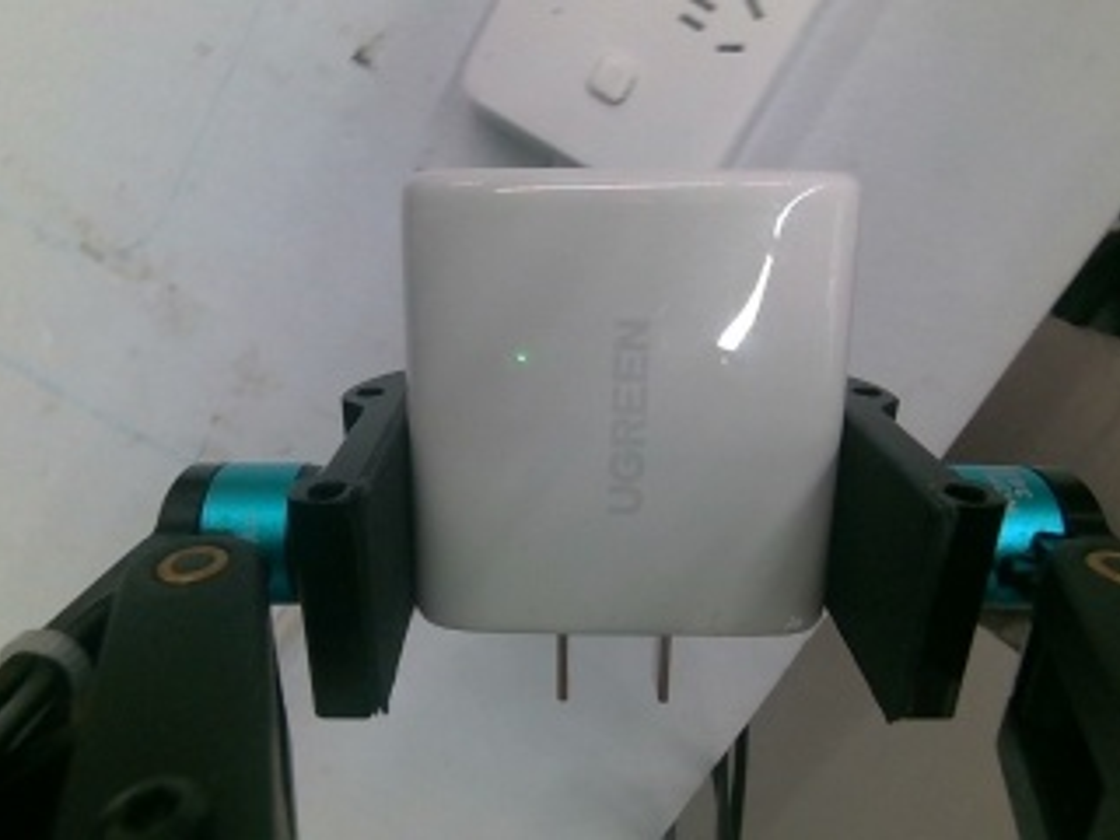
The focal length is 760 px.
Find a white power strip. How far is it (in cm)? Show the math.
Position in the image: (628, 78)
Endpoints: (467, 84), (768, 84)
Size in pixels = 768 − 467 = 301 px
Actual size ≈ 9.4 cm
Distance = focal length × actual size / size in pixels = 760 × 9.4 / 301 = 23.7 cm
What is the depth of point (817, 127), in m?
0.263
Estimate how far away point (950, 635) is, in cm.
7.4
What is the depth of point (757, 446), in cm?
8.7
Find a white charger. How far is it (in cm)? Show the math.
Position in the image: (628, 295)
Endpoints: (624, 631), (632, 172)
Size in pixels = √((632 − 624)² + (631 − 172)²) = 459 px
Actual size ≈ 5.3 cm
Distance = focal length × actual size / size in pixels = 760 × 5.3 / 459 = 8.8 cm
